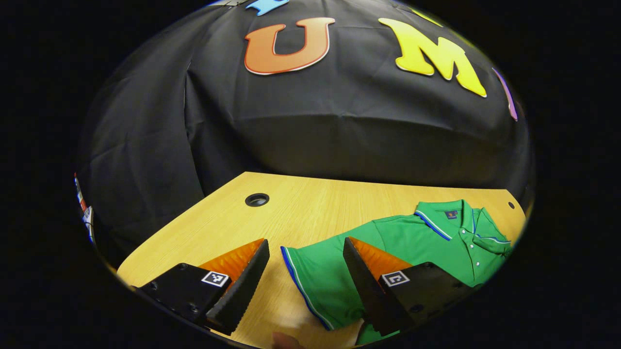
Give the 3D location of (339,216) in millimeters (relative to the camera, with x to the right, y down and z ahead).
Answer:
(51, 77, 252)

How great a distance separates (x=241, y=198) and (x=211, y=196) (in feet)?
0.274

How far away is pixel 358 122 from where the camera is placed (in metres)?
0.325

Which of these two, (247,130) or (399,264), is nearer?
(399,264)

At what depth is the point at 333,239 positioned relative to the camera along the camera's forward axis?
0.205 metres

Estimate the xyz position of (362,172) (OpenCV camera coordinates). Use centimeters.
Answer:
(13.8, -1.1, 38.3)

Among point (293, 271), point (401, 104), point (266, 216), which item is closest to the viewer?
point (293, 271)

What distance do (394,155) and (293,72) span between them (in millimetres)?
357

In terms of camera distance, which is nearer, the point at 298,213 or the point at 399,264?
the point at 399,264

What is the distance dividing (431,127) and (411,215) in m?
0.249

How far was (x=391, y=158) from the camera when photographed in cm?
34.3

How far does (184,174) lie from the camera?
42.9 centimetres

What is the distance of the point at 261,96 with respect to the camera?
36.4 centimetres

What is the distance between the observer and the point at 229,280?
0.063m

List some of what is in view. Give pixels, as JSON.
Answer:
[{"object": "green polo shirt", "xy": [412, 242]}]

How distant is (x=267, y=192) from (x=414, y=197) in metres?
0.340

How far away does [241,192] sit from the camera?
1.078ft

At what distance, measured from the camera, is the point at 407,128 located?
0.296 metres
